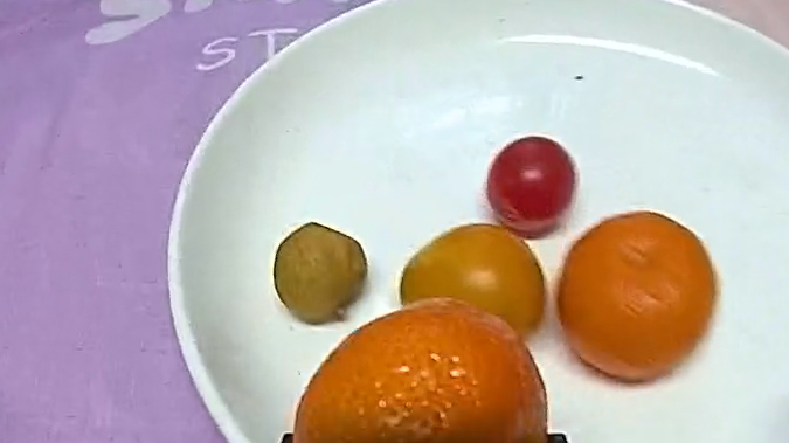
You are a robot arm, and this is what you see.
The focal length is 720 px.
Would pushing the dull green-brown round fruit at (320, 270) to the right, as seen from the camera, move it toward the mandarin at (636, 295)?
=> Yes
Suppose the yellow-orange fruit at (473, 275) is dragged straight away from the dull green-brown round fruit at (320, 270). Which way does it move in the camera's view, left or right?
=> Right
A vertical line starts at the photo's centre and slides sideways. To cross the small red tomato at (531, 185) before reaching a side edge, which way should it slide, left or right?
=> Right
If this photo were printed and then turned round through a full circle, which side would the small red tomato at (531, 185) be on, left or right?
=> Right
